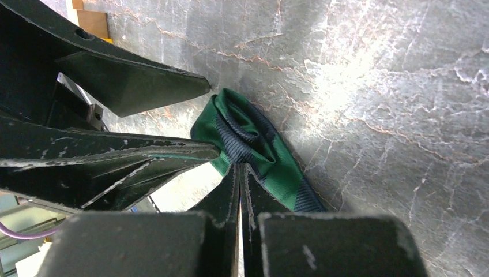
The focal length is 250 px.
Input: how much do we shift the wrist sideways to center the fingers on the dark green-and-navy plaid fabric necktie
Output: That's 0.005 m left.
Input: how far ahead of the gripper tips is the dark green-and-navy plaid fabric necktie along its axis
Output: About 0.013 m.
